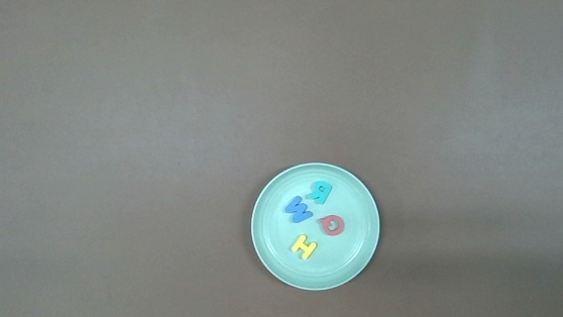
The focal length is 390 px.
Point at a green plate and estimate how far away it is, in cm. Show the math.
Location: (346, 238)
Endpoints: (251, 226), (378, 226)
Apparent span = 378 - 251 = 127 px
True span ≈ 20.0 cm
Depth = focal length × true span / apparent span = 390 × 20.0 / 127 = 61.4 cm
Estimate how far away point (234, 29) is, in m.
0.618
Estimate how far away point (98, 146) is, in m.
0.632
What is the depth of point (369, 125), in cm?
62.6
